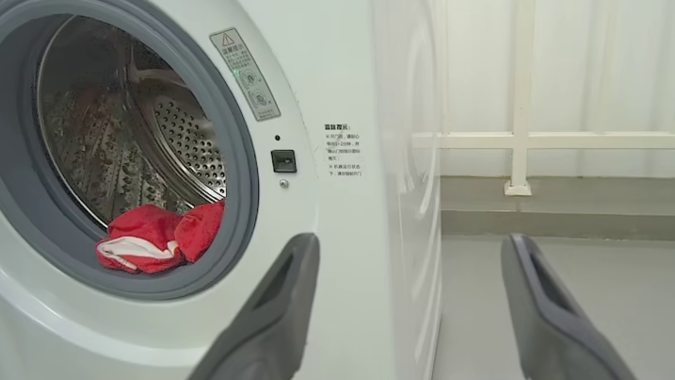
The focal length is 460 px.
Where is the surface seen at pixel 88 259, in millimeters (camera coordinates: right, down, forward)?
(-289, 81, 572)

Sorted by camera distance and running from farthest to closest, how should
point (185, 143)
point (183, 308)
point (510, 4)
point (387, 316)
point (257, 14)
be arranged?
point (510, 4)
point (185, 143)
point (183, 308)
point (387, 316)
point (257, 14)

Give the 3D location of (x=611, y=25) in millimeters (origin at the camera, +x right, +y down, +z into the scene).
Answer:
(659, -395, 1019)

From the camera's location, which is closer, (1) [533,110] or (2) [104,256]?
(2) [104,256]

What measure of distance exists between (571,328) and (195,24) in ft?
1.31

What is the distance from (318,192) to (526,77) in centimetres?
84.0

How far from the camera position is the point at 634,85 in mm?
1073

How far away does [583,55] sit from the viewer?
1084mm

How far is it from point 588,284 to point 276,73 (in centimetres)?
84.7

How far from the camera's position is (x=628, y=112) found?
1103mm

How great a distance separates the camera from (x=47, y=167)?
0.60m

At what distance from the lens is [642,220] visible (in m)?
1.03

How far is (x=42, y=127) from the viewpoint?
1.957ft

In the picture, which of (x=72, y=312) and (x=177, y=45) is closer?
(x=177, y=45)

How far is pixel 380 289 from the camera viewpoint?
43.2 centimetres

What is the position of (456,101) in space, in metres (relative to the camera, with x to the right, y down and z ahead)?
(0.317, -0.237, 1.199)

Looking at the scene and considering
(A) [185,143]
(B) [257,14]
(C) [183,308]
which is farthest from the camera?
(A) [185,143]

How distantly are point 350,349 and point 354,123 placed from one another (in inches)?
9.19

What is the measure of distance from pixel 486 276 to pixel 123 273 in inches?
27.94

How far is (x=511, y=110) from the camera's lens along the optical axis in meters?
1.16

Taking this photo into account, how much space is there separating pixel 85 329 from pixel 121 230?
125mm

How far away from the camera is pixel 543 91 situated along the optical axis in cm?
114.6

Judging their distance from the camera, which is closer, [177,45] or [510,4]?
[177,45]
